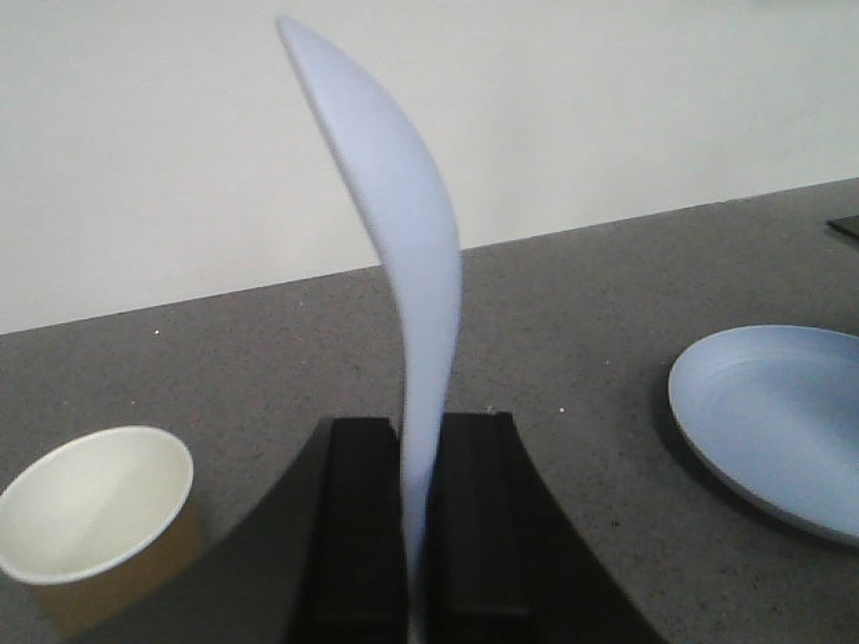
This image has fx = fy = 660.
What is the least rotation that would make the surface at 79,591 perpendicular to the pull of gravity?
84°
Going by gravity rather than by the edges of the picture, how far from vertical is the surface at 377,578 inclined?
76°
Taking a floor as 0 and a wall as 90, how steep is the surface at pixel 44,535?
67°
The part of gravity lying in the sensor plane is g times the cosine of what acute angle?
33°
